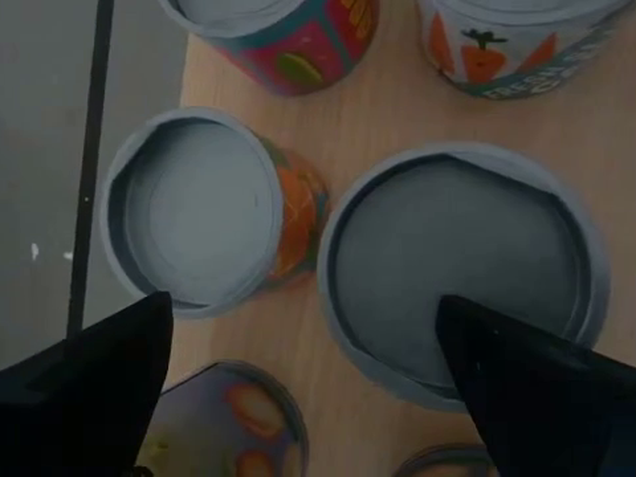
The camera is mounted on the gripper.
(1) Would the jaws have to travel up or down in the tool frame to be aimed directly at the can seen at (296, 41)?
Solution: up
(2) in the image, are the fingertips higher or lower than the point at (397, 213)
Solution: lower
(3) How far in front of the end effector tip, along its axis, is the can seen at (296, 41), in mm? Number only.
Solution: 43
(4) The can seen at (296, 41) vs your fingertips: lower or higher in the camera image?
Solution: higher
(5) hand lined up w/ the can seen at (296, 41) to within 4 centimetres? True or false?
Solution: false
